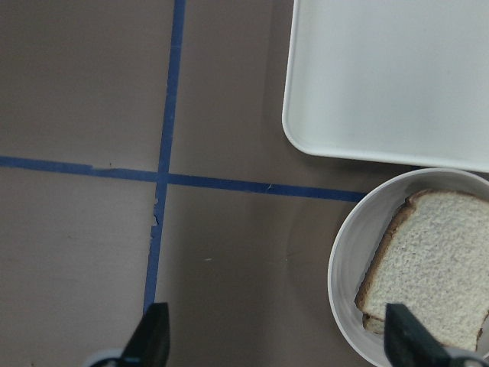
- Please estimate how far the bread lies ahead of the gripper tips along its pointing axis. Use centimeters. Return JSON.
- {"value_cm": 15.9}
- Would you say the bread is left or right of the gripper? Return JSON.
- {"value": "right"}
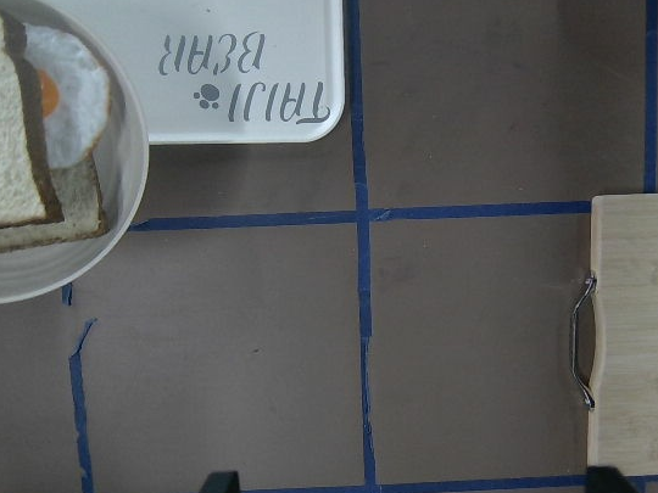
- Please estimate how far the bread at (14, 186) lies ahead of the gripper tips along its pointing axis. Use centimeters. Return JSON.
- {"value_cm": 14.4}
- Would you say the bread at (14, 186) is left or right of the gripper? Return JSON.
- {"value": "left"}
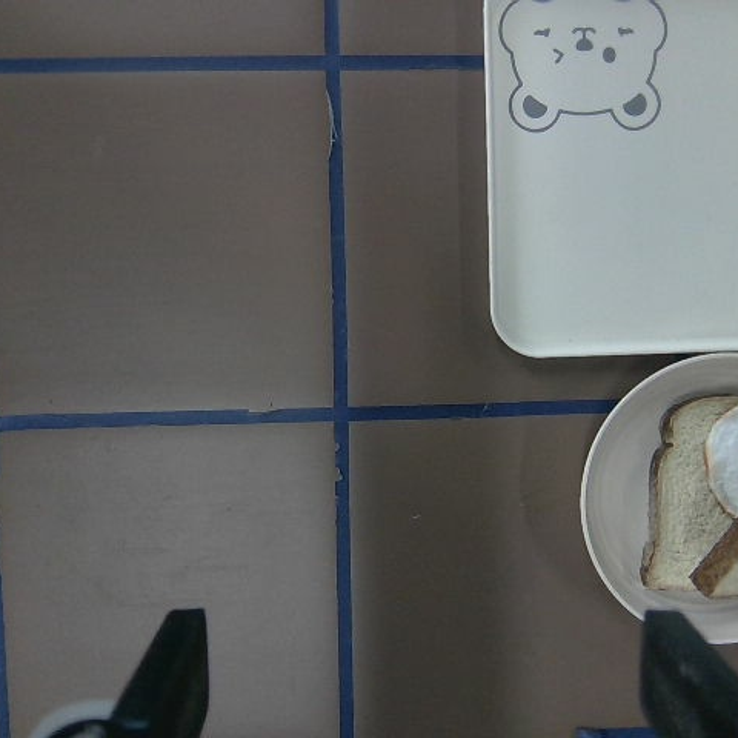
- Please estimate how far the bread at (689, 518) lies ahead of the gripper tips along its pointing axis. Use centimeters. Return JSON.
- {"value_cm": 32.1}
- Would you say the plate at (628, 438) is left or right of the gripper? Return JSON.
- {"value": "right"}
